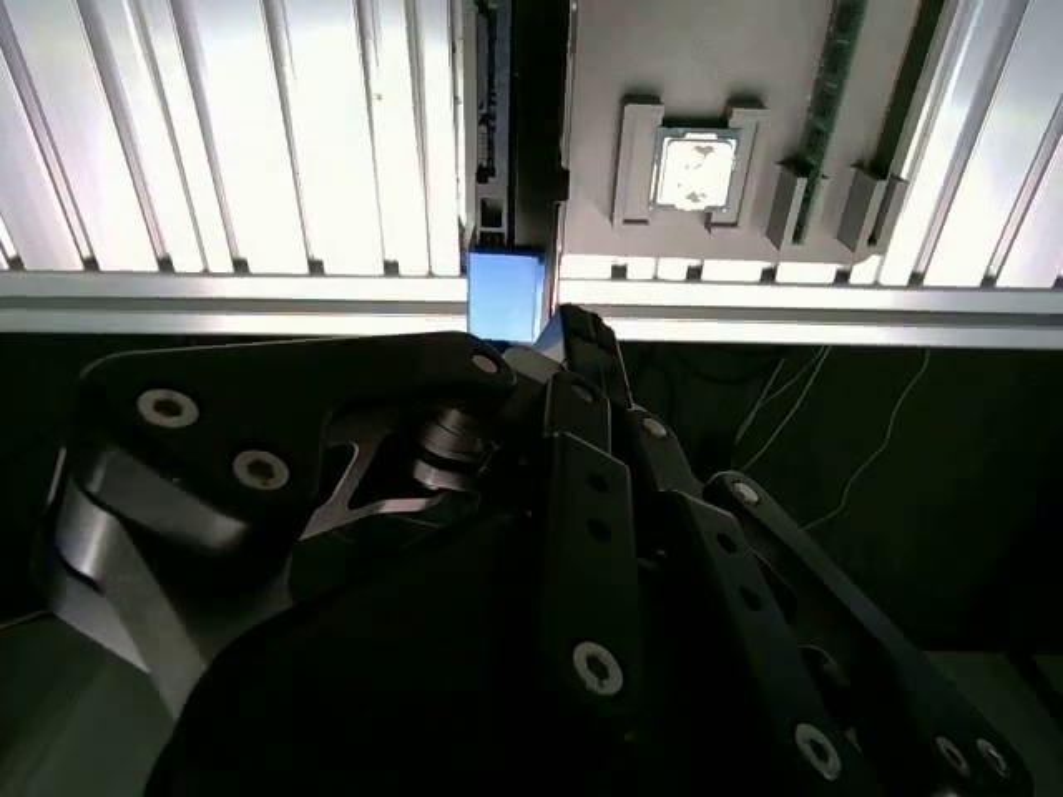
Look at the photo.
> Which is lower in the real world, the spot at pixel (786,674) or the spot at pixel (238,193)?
spot at pixel (238,193)
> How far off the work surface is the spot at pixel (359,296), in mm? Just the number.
0
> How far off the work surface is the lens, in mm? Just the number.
325
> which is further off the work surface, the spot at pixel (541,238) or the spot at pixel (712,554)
spot at pixel (712,554)
